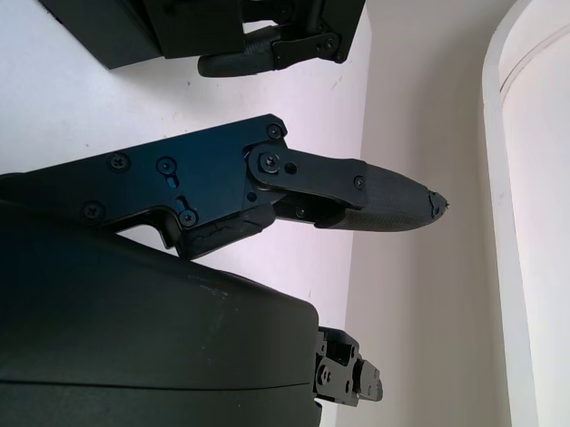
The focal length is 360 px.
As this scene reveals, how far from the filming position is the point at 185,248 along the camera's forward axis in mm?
81

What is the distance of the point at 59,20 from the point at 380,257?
600 millimetres

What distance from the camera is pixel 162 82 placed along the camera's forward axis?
21.7 centimetres

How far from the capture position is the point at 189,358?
2.54 inches

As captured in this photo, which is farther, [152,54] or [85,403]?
[152,54]

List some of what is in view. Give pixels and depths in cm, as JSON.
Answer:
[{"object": "black box", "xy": [113, 28], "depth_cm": 15.7}, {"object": "white table", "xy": [546, 268], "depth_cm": 62.3}]

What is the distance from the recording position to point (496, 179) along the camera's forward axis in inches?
24.46

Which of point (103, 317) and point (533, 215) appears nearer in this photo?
point (103, 317)

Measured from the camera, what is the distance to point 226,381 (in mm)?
70

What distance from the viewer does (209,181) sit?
8.1cm

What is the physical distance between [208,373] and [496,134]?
2.422 ft

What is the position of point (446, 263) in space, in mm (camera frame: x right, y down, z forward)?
(292, 91, 637)

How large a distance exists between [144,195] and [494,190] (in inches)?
26.46

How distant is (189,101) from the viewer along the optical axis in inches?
9.43

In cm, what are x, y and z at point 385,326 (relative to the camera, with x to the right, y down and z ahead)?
(17.5, 19.8, 61.6)

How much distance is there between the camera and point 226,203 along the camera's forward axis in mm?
82

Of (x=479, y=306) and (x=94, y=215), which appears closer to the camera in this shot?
(x=94, y=215)

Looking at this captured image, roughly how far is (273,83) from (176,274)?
1.049ft
